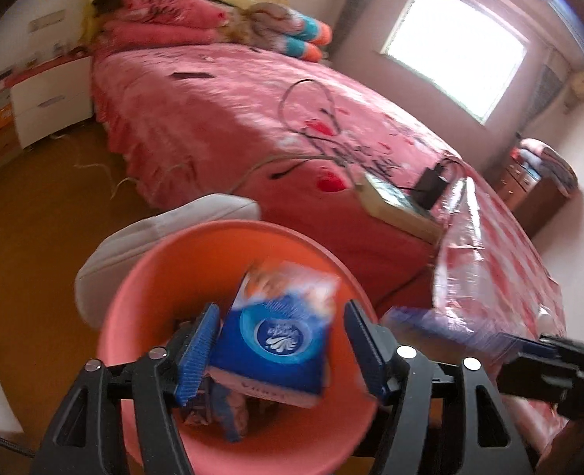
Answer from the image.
How far from the camera would you say the spot at pixel (x=128, y=359) is? Measure in inches.
Answer: Roughly 4.4 inches from the viewpoint.
How far from the camera would you say the spot at pixel (x=293, y=105) is? Measure in inches.
Answer: Roughly 22.8 inches from the viewpoint.
How far from the camera would you say the spot at pixel (x=304, y=348) is? Measure in inches.
Answer: Roughly 3.7 inches from the viewpoint.
How far from the camera would you say the spot at pixel (x=441, y=322) is? Measure in inches.
Answer: Roughly 5.8 inches from the viewpoint.
How far from the camera would you say the spot at pixel (x=315, y=446) is? Measure in inches.
Answer: Roughly 5.2 inches from the viewpoint.
